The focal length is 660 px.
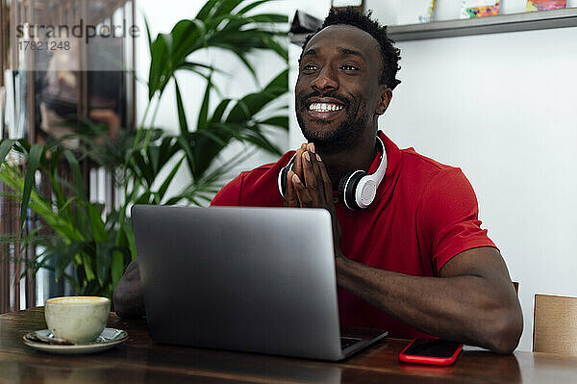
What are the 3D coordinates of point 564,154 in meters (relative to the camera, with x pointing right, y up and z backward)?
(0.85, 0.12, -2.03)

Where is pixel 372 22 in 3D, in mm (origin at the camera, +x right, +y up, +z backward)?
(229, 460, -1789)

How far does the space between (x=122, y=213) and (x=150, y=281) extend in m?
1.63

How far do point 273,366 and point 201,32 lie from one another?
178 centimetres

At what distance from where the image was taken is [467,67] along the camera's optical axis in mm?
2164

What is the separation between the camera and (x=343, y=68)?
1653 millimetres

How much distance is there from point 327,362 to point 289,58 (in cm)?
162

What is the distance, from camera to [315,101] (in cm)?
165

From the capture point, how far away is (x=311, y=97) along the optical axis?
1.65 meters

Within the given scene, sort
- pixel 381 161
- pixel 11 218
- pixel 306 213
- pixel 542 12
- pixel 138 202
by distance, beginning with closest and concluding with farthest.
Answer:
pixel 306 213, pixel 381 161, pixel 542 12, pixel 138 202, pixel 11 218

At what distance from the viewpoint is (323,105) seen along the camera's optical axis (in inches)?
64.9

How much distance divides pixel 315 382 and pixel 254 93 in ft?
6.46

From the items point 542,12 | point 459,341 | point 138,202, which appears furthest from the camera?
point 138,202

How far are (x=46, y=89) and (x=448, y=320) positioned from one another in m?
2.74

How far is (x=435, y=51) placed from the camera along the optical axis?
2.21 meters

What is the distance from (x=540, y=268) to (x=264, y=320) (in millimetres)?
1327

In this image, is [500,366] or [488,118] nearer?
[500,366]

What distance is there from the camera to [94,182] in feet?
11.5

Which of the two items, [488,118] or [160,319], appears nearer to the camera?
[160,319]

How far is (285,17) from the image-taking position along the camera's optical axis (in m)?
2.83

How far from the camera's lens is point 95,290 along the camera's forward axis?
8.35 ft

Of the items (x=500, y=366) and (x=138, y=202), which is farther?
(x=138, y=202)

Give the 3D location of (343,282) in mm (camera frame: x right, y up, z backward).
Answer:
(100, -163, -1188)
